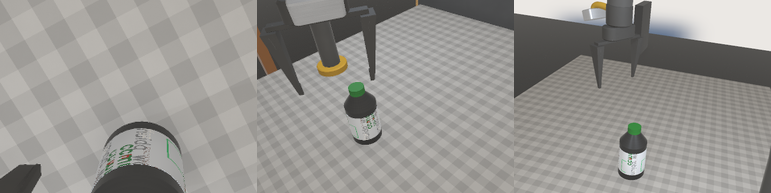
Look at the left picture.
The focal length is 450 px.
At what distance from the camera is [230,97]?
1.105ft

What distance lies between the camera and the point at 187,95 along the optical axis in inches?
13.34

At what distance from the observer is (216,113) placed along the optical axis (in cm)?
34.2

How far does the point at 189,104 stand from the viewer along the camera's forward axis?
34.1 centimetres

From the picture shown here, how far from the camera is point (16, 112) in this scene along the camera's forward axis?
35.2cm

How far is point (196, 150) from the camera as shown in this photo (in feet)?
1.154
